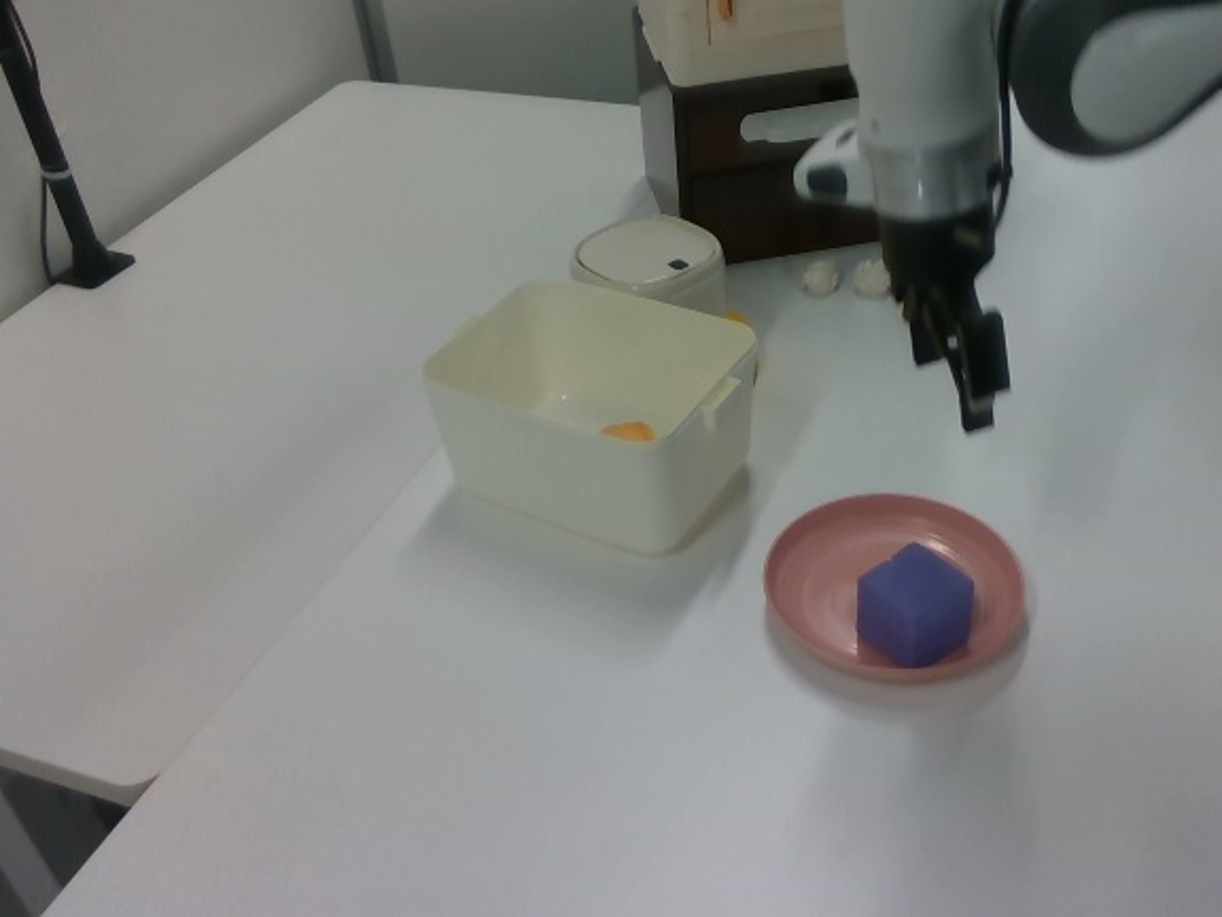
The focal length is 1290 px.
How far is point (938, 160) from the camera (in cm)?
77.7
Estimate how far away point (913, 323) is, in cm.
95.3
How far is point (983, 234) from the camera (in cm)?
82.8
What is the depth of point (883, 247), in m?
0.85
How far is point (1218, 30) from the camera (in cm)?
66.0
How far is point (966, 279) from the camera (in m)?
0.84
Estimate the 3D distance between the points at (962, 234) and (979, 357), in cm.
8.0
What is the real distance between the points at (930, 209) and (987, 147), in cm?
5.0
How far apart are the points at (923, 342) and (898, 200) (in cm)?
18.3
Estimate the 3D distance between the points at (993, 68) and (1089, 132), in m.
0.11
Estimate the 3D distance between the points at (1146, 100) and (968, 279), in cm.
19.4
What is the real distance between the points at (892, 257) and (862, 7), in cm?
17.3
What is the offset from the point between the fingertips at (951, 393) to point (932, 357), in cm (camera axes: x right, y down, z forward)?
-0.7, -2.7, 3.4
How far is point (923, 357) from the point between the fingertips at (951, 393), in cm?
4.4
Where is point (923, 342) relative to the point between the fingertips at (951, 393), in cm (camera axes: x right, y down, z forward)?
-1.5, -3.8, 2.4
